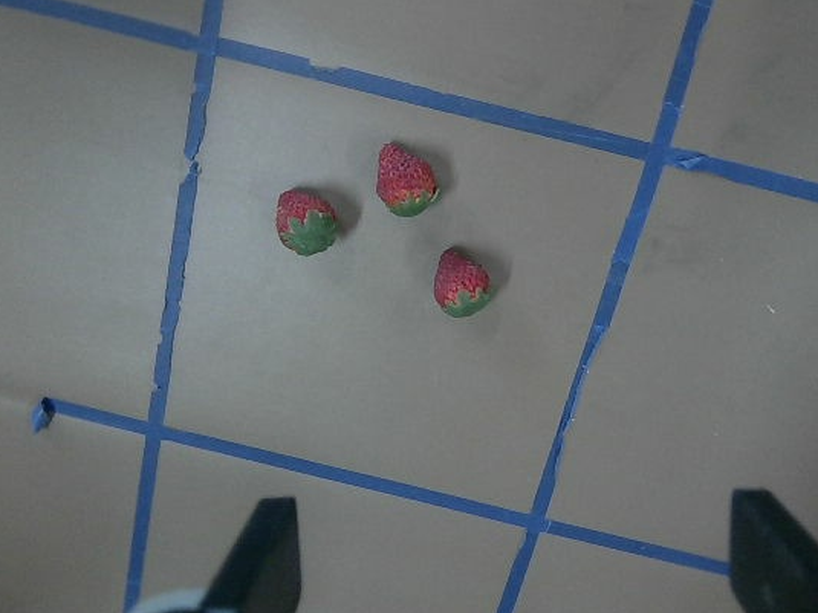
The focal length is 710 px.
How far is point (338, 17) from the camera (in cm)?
36.4
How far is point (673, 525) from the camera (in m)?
0.437
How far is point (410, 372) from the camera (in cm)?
41.8
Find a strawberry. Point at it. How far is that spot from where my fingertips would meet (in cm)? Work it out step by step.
Where the fingertips would meet: pixel (510, 510), depth ≈ 16.0 cm
Strawberry: pixel (404, 184), depth ≈ 35.8 cm
Ahead = object depth − fingertip depth = 35.8 − 16.0 = 19.8 cm
Right of the fingertips ≈ -3.8 cm
Down from the fingertips ≈ -9.4 cm
Distance = √(ahead² + right² + down²) = √(19.8² + (-3.8)² + (-9.4)²) = 22.2 cm
